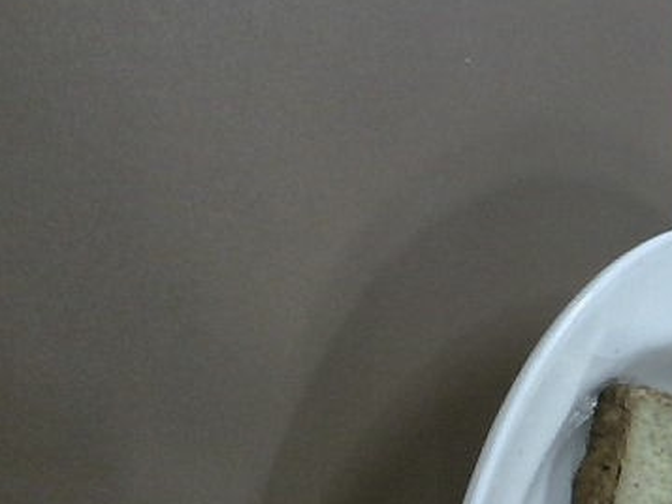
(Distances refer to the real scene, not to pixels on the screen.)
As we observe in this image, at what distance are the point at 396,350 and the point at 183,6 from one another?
0.278ft

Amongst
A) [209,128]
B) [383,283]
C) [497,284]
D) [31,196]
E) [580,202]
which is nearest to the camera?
[31,196]

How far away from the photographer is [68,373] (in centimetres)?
15.3

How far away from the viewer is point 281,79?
18.4 cm

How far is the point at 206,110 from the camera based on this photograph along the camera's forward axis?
0.17 meters

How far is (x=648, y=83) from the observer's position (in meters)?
0.27

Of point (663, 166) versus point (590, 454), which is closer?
point (590, 454)

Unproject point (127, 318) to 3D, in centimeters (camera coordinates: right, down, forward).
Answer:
(-3.7, 1.2, 16.0)

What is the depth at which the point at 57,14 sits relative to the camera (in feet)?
0.51

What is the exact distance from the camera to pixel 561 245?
23.7 cm

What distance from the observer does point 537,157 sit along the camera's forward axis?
23.3cm

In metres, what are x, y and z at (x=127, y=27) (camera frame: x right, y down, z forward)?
(-0.037, -0.040, 0.164)

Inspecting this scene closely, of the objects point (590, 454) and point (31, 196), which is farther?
point (590, 454)

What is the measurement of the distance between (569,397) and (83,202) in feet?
0.36

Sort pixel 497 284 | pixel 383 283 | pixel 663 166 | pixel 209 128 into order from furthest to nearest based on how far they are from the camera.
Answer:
1. pixel 663 166
2. pixel 497 284
3. pixel 383 283
4. pixel 209 128

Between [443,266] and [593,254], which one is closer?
[443,266]

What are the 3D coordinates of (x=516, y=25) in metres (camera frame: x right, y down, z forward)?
(0.048, -0.060, 0.231)

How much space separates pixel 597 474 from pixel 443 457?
0.04 metres

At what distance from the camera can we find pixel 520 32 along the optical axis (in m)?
0.23

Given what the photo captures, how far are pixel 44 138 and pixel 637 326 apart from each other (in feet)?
0.46

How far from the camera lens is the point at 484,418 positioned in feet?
0.70

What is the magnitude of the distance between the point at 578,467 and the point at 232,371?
9.9 centimetres

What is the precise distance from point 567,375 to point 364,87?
3.08 inches
